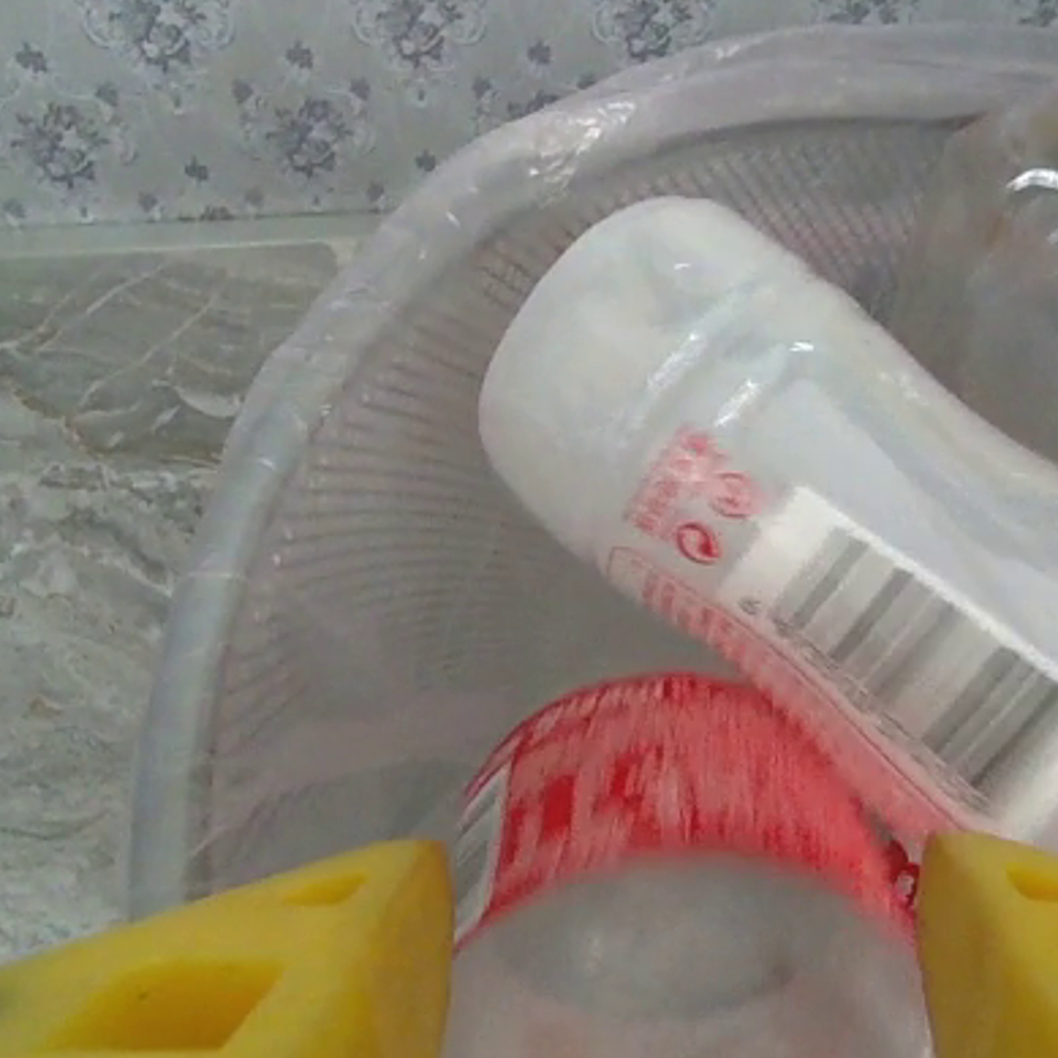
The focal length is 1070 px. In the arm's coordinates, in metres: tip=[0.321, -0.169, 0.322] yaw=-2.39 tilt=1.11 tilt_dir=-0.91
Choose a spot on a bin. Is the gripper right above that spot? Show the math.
Bin: at (246, 575)
Where the gripper would land: below the image
Offset right in the image ≈ -0.050 m
Offset up in the image ≈ 0.044 m
Image right, in the arm's axes = (cos(yaw), sin(yaw)) = (cos(-2.39), sin(-2.39)) = (-0.731, -0.683)
Image up, in the arm's axes = (-sin(yaw), cos(yaw)) = (0.683, -0.731)
Move = offset right × image right + offset up × image up = -0.050 × (-0.731, -0.683) + 0.044 × (0.683, -0.731) = (0.067, 0.002) m
Goal = tip + move = (0.321, -0.169) + (0.067, 0.002) = (0.388, -0.167) m
Length of the move = √(0.067² + 0.002²) = 0.067 m
Lined up (within 0.02 m)? 0.067 ≥ 0.02, so no
